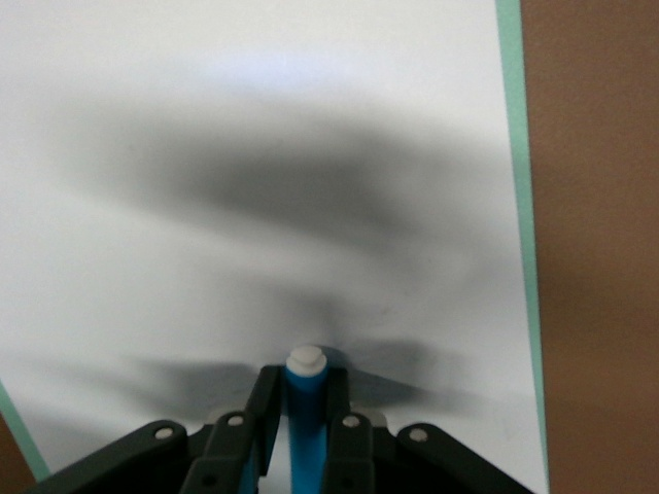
(1) Work out how far the marker seen at column 306, row 422 is from the camera's viewpoint.
Solution: The marker seen at column 306, row 422 sits about 14.9 centimeters away.
(2) Could you tell me how far apart the spot at column 278, row 162 and the marker seen at column 306, row 422 really are?
Solution: That's roughly 9.6 centimeters.
(3) Tell me how far into the scene the spot at column 203, row 124 sits, measured from the camera.
Solution: Maybe 13.4 centimeters.
(4) whats closer to the camera the spot at column 476, row 173 or the spot at column 590, row 415
Solution: The spot at column 476, row 173, I think.
(5) Distance of the spot at column 590, row 415 relative to the spot at column 91, row 343?
Solution: It's about 20.8 centimeters.
